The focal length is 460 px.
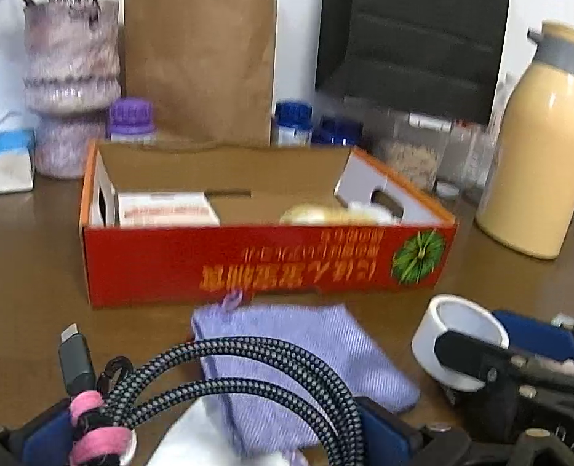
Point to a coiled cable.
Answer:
(251, 384)

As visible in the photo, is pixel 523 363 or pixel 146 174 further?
pixel 146 174

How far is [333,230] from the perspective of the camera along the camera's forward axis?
363 mm

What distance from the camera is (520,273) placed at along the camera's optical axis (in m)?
0.514

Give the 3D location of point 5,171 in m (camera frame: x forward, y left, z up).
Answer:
(0.490, 0.342, 0.087)

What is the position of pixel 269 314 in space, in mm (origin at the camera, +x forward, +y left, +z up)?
(286, 11, -51)

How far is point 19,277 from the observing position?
0.349 meters

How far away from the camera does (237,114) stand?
2.015ft

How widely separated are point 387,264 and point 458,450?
1.054 feet

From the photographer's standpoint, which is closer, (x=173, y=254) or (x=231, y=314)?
(x=231, y=314)

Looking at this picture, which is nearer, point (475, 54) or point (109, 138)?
point (109, 138)

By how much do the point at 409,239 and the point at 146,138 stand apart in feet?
1.137

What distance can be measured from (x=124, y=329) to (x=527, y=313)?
390mm

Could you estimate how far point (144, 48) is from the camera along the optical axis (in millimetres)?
567

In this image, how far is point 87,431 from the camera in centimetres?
10.7

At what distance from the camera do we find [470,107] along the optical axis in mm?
647

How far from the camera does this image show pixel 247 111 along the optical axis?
61.9 centimetres

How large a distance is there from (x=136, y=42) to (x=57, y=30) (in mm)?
122
